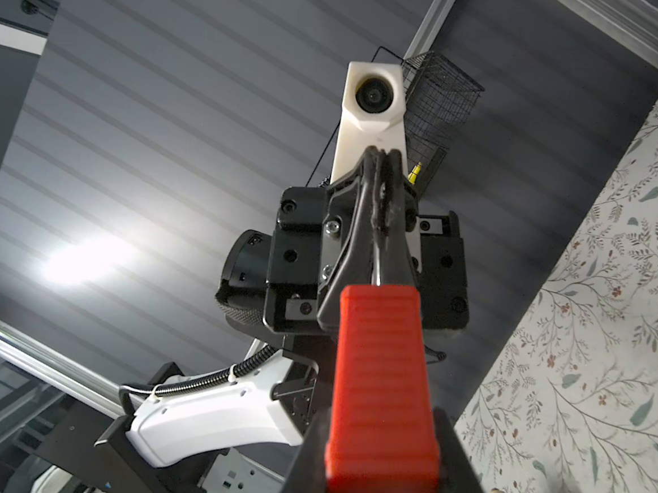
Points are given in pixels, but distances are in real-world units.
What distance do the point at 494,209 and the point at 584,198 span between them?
0.161 metres

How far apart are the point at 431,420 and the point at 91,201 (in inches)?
32.15

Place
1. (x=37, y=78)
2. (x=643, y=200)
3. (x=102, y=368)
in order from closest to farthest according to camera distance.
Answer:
1. (x=643, y=200)
2. (x=37, y=78)
3. (x=102, y=368)

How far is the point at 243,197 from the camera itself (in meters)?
0.711

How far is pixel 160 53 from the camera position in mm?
672

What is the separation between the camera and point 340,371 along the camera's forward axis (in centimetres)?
8.3

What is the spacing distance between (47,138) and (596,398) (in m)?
0.920

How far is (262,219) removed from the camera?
0.715 meters

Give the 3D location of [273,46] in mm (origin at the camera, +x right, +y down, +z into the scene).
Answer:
(-90, -319, 641)

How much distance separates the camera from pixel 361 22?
23.93 inches

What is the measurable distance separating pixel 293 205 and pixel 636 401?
397 millimetres

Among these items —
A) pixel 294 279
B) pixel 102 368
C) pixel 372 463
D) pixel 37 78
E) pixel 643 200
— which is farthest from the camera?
pixel 102 368

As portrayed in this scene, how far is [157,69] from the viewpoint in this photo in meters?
0.679

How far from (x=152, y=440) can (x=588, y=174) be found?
70.9 cm

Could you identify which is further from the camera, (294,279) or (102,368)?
(102,368)

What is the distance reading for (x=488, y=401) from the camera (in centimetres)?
61.1

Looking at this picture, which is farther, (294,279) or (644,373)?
(644,373)

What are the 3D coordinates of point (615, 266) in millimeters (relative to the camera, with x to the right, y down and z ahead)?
(379, 25, 456)

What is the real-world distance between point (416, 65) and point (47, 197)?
0.692 meters

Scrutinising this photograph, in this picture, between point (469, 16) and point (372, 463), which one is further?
point (469, 16)

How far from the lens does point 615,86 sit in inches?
22.20

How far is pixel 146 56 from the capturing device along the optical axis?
0.677 m

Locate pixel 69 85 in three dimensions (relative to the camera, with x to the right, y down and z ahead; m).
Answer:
(-0.437, -0.264, 0.706)
